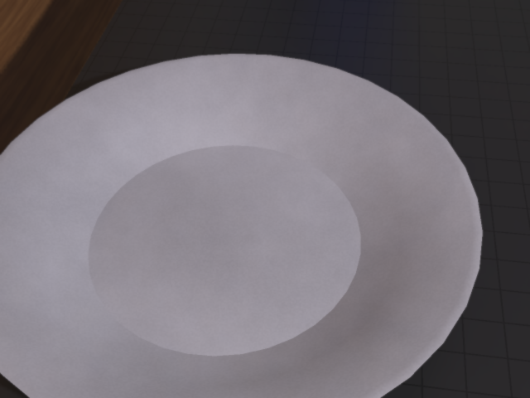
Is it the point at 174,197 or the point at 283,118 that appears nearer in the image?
the point at 174,197

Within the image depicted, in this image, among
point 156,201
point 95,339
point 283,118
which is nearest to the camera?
point 95,339

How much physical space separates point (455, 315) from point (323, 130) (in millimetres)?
107

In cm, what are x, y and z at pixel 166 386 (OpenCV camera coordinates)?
(-2.9, 5.6, 19.5)

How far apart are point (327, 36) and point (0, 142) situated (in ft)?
0.987

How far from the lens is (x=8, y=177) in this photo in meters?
0.246

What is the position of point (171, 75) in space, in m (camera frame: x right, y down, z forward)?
(-0.041, -0.054, 0.287)

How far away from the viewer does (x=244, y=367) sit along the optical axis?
20.4 centimetres

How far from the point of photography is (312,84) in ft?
0.925

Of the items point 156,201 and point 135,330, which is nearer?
point 135,330

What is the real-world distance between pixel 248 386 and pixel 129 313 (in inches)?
2.06

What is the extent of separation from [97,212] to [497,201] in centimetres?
15.6

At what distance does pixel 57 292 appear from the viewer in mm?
223

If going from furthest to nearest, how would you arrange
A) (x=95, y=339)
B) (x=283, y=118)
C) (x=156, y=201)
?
(x=283, y=118)
(x=156, y=201)
(x=95, y=339)

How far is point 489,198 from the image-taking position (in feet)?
0.853

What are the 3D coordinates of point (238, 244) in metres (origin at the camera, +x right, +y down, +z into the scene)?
(-0.010, 0.017, 0.242)

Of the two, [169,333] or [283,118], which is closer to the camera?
[169,333]

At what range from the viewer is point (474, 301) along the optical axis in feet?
0.744

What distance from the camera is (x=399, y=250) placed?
23.0cm

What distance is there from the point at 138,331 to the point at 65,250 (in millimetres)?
44

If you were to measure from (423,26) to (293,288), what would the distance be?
184mm

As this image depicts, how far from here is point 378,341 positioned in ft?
0.654

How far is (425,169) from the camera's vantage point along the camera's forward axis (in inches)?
9.67
